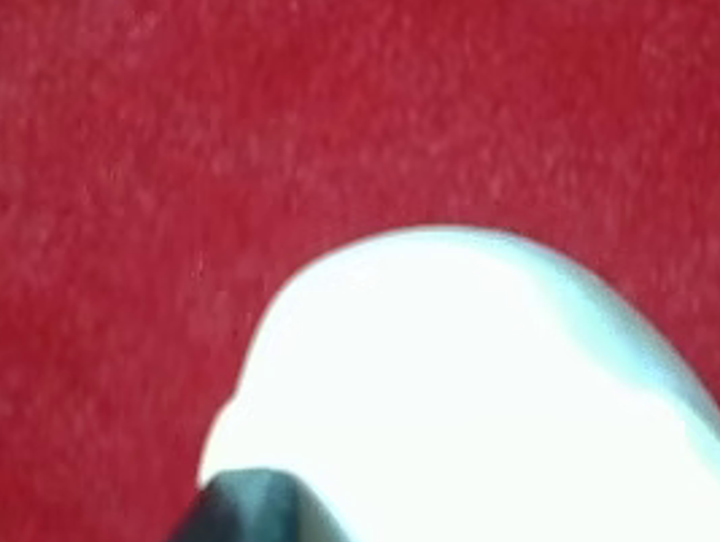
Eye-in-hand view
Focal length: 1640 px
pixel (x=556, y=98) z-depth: 22 centimetres
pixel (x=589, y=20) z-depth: 22 centimetres
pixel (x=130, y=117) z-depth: 24 centimetres
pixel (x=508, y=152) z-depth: 23 centimetres
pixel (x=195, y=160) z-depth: 24 centimetres
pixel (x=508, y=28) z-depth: 23 centimetres
